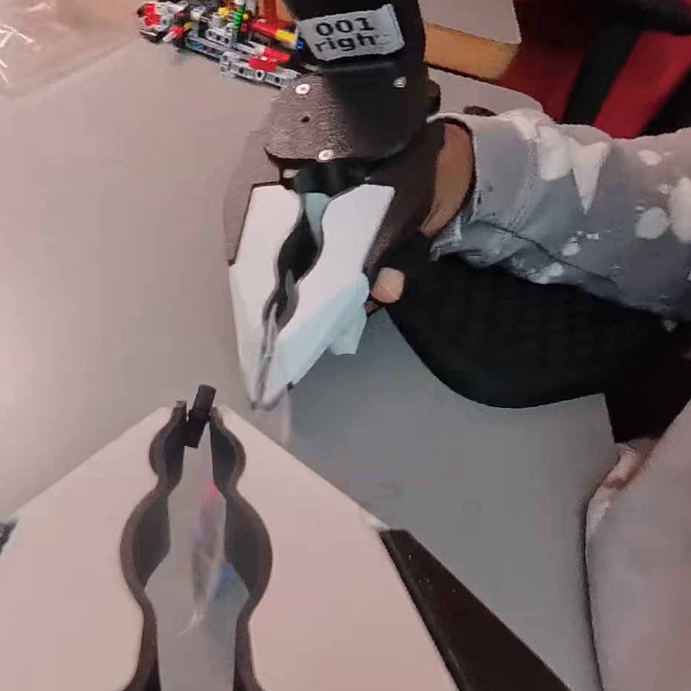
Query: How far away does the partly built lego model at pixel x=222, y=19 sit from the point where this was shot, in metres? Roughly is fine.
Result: Around 0.58 m
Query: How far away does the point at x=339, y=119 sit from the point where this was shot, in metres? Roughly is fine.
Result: Around 0.30 m
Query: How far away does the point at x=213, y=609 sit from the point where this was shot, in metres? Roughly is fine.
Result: Around 0.23 m
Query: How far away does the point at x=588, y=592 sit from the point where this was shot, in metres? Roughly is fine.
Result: Around 0.30 m
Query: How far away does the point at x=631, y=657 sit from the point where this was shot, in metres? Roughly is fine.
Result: Around 0.26 m
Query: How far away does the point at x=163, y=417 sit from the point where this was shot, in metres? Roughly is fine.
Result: Around 0.12 m
